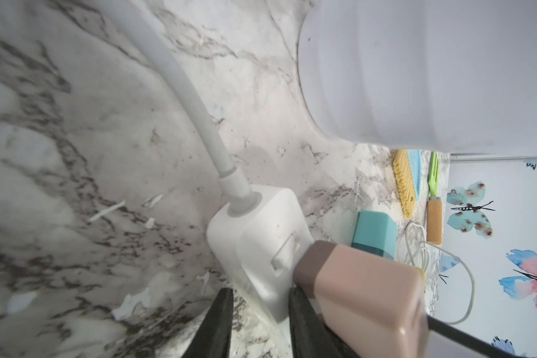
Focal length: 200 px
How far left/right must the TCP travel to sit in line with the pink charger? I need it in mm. Right: 40 millimetres
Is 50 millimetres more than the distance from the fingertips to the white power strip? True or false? True
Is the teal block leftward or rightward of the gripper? Right
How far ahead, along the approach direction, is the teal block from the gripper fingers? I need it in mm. 83 millimetres
